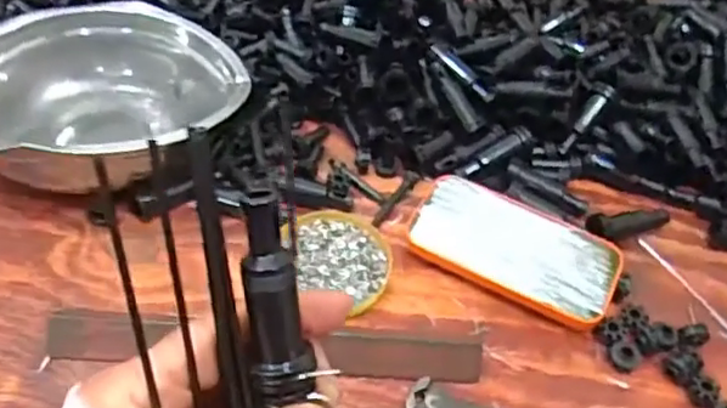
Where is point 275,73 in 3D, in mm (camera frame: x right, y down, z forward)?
(-71, -105, 596)

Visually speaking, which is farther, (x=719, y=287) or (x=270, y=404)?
(x=719, y=287)

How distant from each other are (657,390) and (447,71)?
29.0cm

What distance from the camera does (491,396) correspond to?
0.468 metres

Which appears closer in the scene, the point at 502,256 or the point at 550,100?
the point at 502,256

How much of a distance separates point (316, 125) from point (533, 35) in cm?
20.2

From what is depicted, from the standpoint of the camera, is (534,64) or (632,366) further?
(534,64)

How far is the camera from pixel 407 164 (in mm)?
592

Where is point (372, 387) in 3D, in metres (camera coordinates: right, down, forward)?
(0.006, 0.114, 0.458)

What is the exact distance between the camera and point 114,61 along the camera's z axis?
57.3 cm

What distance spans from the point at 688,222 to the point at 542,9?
0.915ft

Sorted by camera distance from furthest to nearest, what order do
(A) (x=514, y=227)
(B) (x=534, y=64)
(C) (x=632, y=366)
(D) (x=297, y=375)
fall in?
(B) (x=534, y=64)
(A) (x=514, y=227)
(C) (x=632, y=366)
(D) (x=297, y=375)

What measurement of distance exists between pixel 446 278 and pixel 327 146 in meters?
0.151

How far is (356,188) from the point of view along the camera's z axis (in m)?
0.570

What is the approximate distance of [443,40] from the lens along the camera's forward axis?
2.079ft

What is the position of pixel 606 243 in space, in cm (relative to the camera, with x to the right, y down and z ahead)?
(17.5, 2.8, 53.4)

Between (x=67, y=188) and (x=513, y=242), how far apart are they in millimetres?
318

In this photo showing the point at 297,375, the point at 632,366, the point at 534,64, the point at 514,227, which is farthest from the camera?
the point at 534,64

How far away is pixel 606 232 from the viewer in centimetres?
54.6

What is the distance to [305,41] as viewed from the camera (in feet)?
2.063

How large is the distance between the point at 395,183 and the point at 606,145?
0.176m

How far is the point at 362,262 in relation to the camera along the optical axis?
1.705ft

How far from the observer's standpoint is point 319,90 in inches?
24.24
